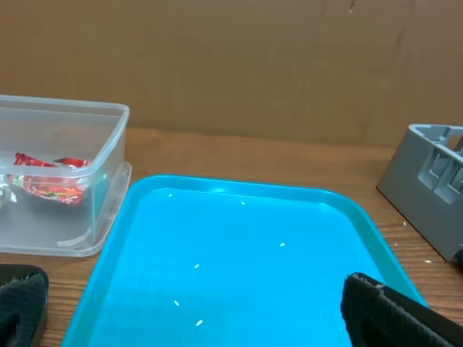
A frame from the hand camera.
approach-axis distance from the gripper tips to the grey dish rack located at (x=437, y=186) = 0.27 m.
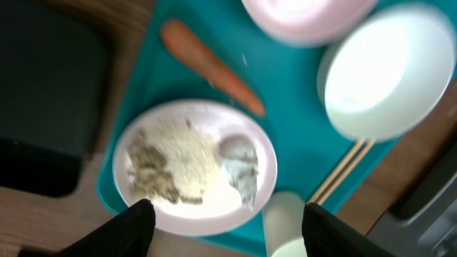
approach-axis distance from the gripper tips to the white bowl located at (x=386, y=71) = 0.18 m.
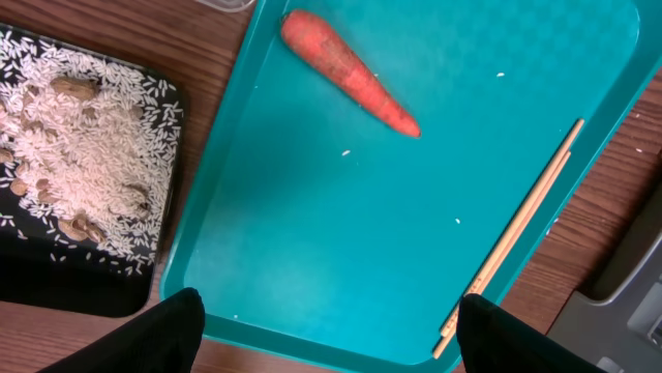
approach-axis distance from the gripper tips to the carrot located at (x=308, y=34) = 0.17 m.
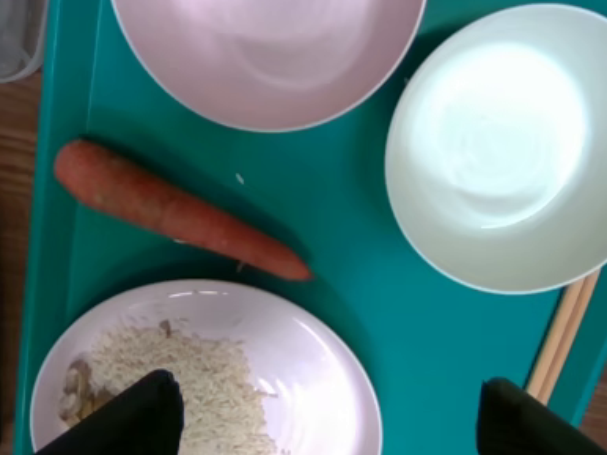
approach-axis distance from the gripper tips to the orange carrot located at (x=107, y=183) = 0.14 m.
